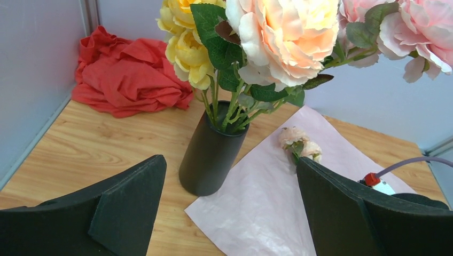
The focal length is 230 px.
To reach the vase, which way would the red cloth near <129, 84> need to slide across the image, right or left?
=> right
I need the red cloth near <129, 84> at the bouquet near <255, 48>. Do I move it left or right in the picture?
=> right
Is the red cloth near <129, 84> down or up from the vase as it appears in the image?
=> up
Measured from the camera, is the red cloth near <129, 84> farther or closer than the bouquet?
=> farther
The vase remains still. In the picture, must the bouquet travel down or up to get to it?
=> down
